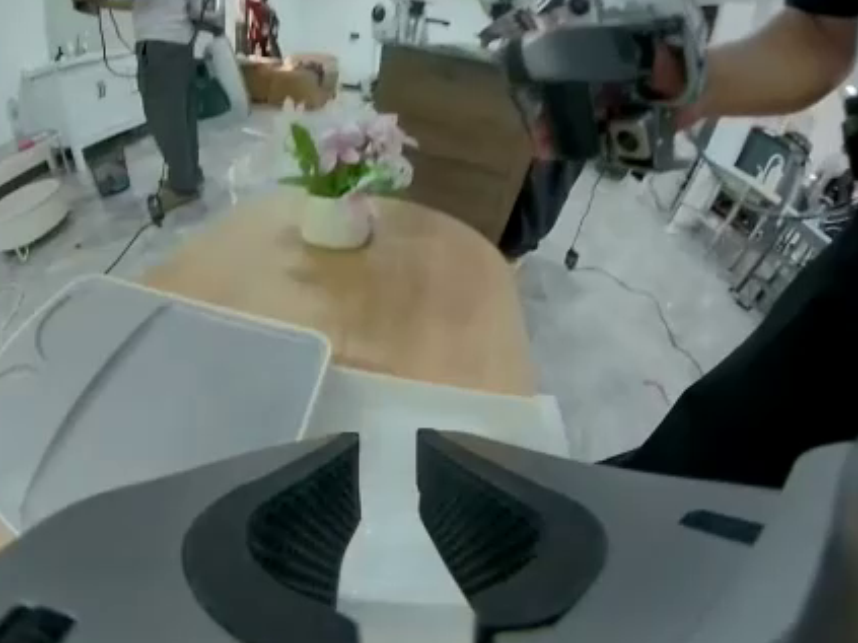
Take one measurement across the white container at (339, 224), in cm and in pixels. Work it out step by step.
Real size ≈ 10.1 cm
Edge pixels: (301, 222), (370, 222)
Size in the image = 370 - 301 = 69 px
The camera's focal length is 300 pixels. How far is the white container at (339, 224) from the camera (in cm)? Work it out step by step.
Depth = focal length · real size / size in the image = 300 · 10.1 / 69 = 43.9 cm
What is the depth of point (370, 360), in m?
0.313
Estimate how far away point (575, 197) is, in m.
2.214
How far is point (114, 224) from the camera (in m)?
1.231
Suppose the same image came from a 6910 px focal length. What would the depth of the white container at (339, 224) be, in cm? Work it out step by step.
Depth = focal length · real size / size in the image = 6910 · 10.1 / 69 = 1011.5 cm
